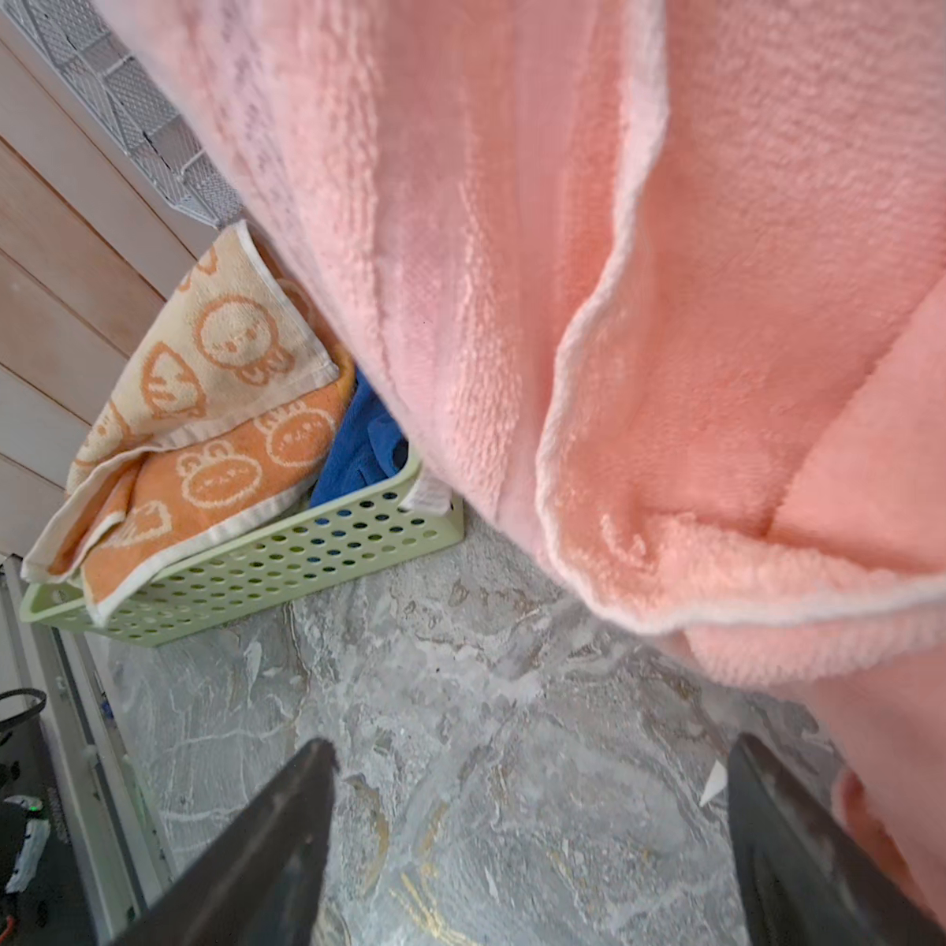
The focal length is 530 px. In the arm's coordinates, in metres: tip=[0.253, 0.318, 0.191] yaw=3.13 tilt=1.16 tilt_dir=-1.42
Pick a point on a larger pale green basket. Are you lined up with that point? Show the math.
Larger pale green basket: at (331, 543)
Spot straight below the gripper: (672, 846)
Error right in the picture ≈ -0.173 m
Error up in the picture ≈ 0.146 m
Picture right, in the arm's axes = (cos(yaw), sin(yaw)) = (cos(3.13), sin(3.13)) = (-1.000, 0.012)
Picture up, in the arm's axes = (-sin(yaw), cos(yaw)) = (-0.012, -1.000)
Move = error right × picture right + error up × picture up = -0.173 × (-1.000, 0.012) + 0.146 × (-0.012, -1.000) = (0.171, -0.148) m
Target = tip + move = (0.253, 0.318) + (0.171, -0.148) = (0.424, 0.170) m
Length of the move = √(0.171² + (-0.148)²) = 0.226 m
Lined up (within 0.02 m)? 0.226 ≥ 0.02, so no
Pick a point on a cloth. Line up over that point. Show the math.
Cloth: at (205, 448)
Spot straight below the gripper: (672, 846)
Error right in the picture ≈ -0.281 m
Error up in the picture ≈ 0.227 m
Picture right, in the arm's axes = (cos(yaw), sin(yaw)) = (cos(3.13), sin(3.13)) = (-1.000, 0.012)
Picture up, in the arm's axes = (-sin(yaw), cos(yaw)) = (-0.012, -1.000)
Move = error right × picture right + error up × picture up = -0.281 × (-1.000, 0.012) + 0.227 × (-0.012, -1.000) = (0.278, -0.230) m
Target = tip + move = (0.253, 0.318) + (0.278, -0.230) = (0.531, 0.088) m
Length of the move = √(0.278² + (-0.230)²) = 0.361 m
Lined up already (within 0.02 m)? 0.361 ≥ 0.02, so no
